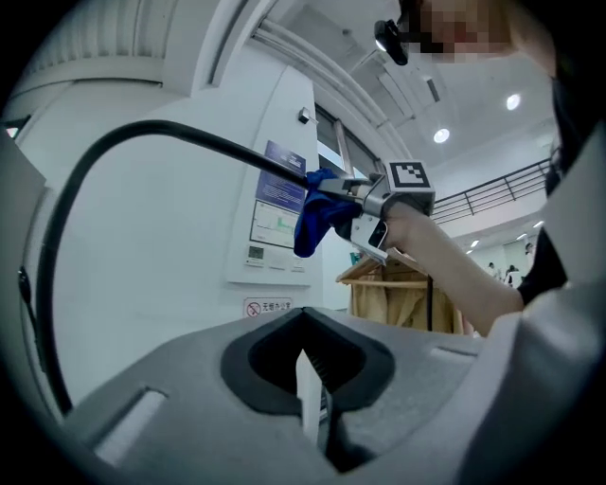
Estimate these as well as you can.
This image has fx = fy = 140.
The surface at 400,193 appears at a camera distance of 0.162 m.
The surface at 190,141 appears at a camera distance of 0.161 m.
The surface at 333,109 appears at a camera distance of 2.214 m.
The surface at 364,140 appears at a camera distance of 2.917 m.
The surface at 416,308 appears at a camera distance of 0.411 m.
